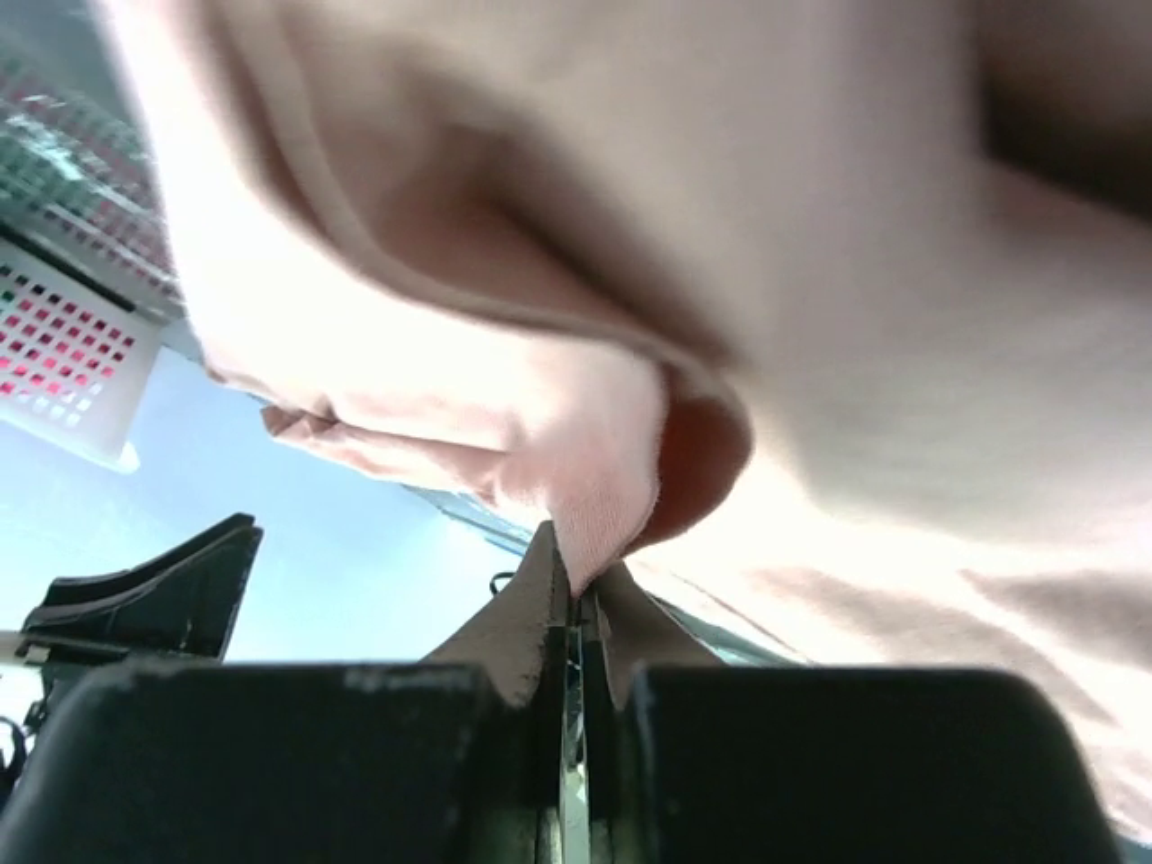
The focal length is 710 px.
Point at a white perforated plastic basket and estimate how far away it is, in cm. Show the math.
Position in the image: (78, 355)
Opposite edges: (30, 430), (95, 294)
Apparent size = sqrt((95 - 30)**2 + (430 - 294)**2) = 151 px
True size ~ 10.5 cm
Depth = focal length * true size / apparent size = 710 * 10.5 / 151 = 49.4 cm
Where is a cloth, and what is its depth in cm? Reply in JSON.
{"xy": [690, 279], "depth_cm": 9.1}
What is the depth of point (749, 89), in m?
0.062
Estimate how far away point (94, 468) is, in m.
0.703
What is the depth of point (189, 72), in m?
0.109
